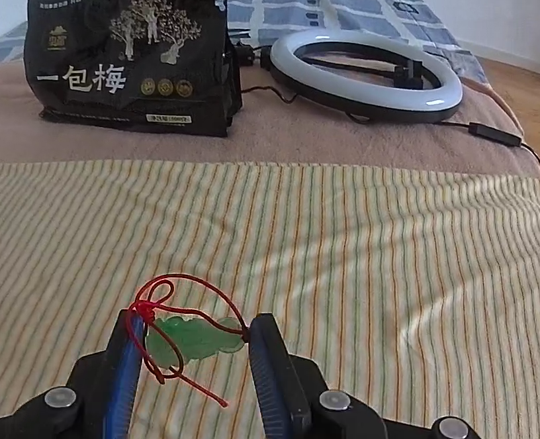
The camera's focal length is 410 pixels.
Input: From the camera, how far is the bed at column 386, row 253 in cm?
Output: about 29.2 cm
Input: From the camera, how far is the green pendant at column 198, row 339 in cm?
Output: about 12.6 cm
Input: Is the surface at column 291, row 375 or the surface at column 275, row 271 the nearer one?
Output: the surface at column 291, row 375
Input: How far from the camera would you say the surface at column 269, row 2 is in cm?
Output: about 79.4 cm
Input: Which of the surface at column 20, row 323 or the surface at column 466, row 245 is the shorter distance from the camera?
Output: the surface at column 20, row 323
Input: In this picture, how far from the camera is the surface at column 70, row 141 in cm?
Output: about 38.4 cm
Input: How far off is the surface at column 298, row 64 from whoever took this picture in cm?
Output: about 43.7 cm
